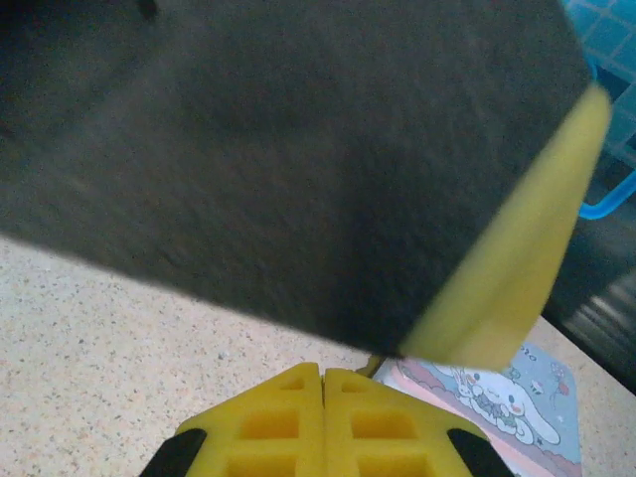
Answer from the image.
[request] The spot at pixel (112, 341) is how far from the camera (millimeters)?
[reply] 333 millimeters
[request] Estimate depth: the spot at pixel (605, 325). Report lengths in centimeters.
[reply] 53.1 centimeters
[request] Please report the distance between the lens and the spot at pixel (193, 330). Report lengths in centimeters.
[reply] 36.6 centimeters
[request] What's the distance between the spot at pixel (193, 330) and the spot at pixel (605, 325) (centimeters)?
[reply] 54.1 centimeters
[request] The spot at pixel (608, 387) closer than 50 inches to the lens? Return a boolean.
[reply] True
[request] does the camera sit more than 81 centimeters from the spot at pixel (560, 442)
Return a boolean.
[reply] False
